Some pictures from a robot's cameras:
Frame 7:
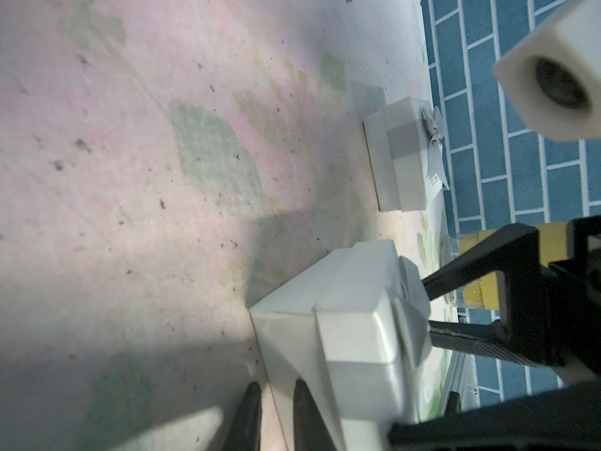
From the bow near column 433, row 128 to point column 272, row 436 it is 21 centimeters.
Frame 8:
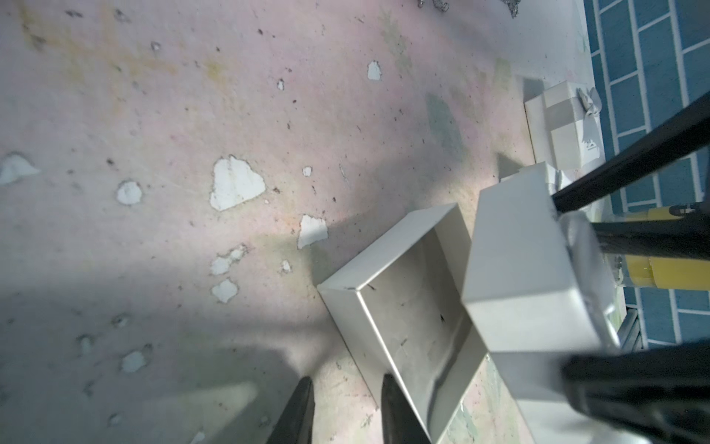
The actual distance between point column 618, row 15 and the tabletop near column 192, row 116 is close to 72 centimeters.
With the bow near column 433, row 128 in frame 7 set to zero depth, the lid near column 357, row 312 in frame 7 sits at -13 centimeters.
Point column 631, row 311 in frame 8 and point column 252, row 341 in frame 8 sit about 71 centimeters from each other.
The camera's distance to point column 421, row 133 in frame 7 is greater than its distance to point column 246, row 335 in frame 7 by 10 centimeters.
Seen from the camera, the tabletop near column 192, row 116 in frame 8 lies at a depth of 9 centimeters.
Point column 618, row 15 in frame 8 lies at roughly 44 centimeters from the camera.
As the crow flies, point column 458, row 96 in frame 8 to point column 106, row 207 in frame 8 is 21 centimeters.
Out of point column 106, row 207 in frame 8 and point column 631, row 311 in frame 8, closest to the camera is point column 106, row 207 in frame 8.
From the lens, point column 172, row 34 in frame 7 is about 8 centimeters away.
